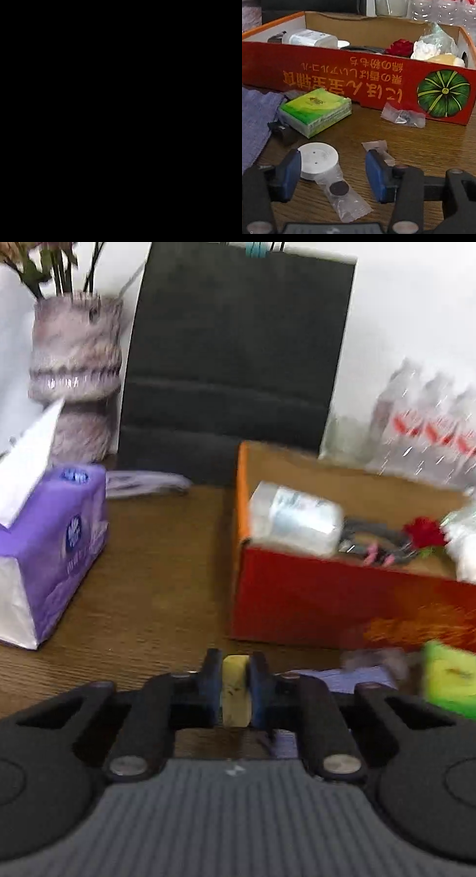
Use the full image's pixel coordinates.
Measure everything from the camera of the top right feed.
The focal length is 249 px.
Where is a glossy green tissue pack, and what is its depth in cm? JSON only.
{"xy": [316, 111], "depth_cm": 25.2}
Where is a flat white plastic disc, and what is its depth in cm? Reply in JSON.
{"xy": [318, 160], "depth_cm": 20.5}
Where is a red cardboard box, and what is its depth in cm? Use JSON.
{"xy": [356, 75], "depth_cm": 27.5}
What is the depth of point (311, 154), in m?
0.21
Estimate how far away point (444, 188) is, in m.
0.08
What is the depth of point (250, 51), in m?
0.32
